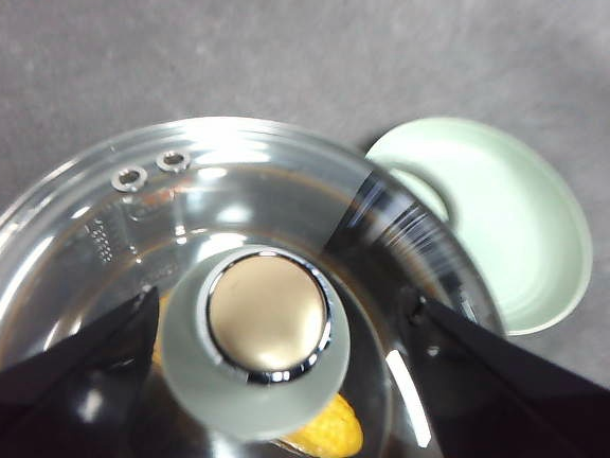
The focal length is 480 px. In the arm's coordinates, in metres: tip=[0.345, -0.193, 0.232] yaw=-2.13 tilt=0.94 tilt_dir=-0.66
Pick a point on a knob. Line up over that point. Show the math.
Knob: pixel (266, 316)
Spot straight below the gripper: (268, 331)
Offset right in the image ~ 0.000 m
Offset up in the image ~ 0.004 m
Image right, in the arm's axes = (cos(yaw), sin(yaw)) = (cos(-2.13), sin(-2.13)) = (-0.531, -0.848)
Image up, in the arm's axes = (-sin(yaw), cos(yaw)) = (0.848, -0.531)
Move = offset right * image right + offset up * image up = 0.000 * (-0.531, -0.848) + 0.004 * (0.848, -0.531) = (0.003, -0.002) m
Goal = tip + move = (0.345, -0.193) + (0.003, -0.002) = (0.348, -0.195) m
Length of the move = sqrt(0.003**2 + (-0.002)**2) = 0.004 m
Lined up before the move (within 0.02 m)? 0.004 < 0.02, so yes
